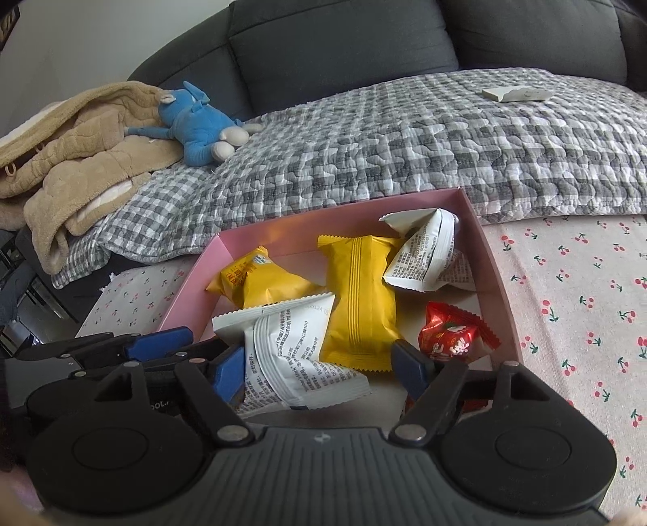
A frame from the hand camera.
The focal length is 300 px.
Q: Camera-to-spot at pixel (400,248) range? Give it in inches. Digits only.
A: 8.2
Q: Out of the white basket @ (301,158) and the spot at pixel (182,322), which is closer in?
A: no white basket in this image
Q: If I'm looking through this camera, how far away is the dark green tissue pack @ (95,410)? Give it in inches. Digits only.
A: not in this picture
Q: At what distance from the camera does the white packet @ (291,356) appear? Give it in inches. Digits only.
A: 5.1
